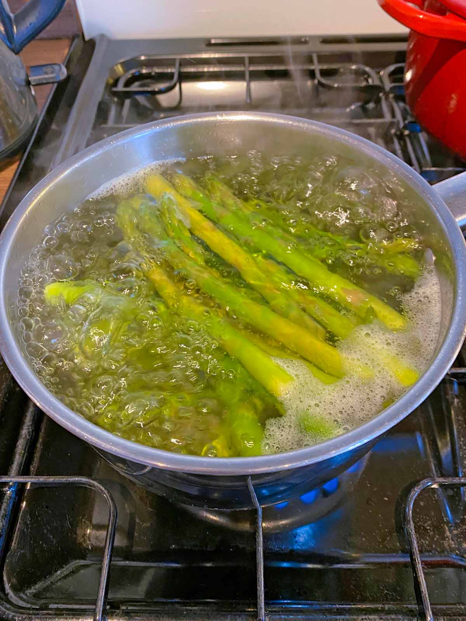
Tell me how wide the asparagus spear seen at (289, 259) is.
1.1 centimetres

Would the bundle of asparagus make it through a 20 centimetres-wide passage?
yes

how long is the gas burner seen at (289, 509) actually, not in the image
7.4 centimetres

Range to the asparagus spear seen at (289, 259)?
31.6 centimetres

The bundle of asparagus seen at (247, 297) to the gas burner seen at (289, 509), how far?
9.8 centimetres

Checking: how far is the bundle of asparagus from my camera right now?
30.5 centimetres

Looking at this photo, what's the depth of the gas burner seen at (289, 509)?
29.4 centimetres

